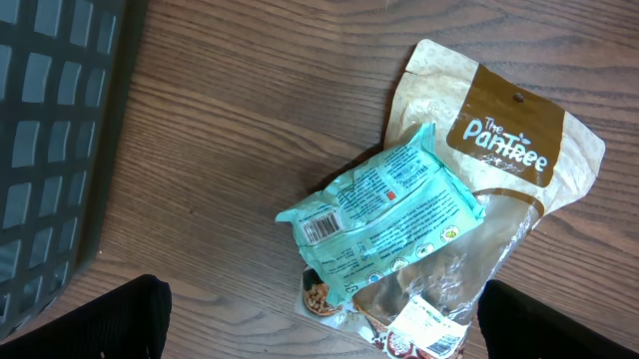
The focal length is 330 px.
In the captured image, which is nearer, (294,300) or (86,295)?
(294,300)

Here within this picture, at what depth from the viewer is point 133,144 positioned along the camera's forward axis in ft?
0.900

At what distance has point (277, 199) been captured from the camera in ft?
0.877

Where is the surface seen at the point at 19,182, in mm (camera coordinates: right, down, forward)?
(-166, 1, 177)

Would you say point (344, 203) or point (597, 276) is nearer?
point (344, 203)

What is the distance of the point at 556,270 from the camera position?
250 millimetres

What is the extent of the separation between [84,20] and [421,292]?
27.2cm

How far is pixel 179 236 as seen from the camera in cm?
28.2

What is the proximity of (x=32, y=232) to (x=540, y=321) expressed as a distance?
25.9 centimetres

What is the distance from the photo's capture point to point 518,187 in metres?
0.206

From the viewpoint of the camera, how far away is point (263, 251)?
0.275 metres

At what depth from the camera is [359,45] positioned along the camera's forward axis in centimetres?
24.3

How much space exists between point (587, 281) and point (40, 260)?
395 millimetres

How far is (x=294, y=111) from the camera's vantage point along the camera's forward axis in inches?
10.06

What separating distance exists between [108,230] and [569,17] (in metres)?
0.405

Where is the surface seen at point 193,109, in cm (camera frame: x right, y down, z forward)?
(-10.4, -5.8, 26.4)

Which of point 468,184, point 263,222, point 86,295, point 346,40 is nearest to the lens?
point 468,184
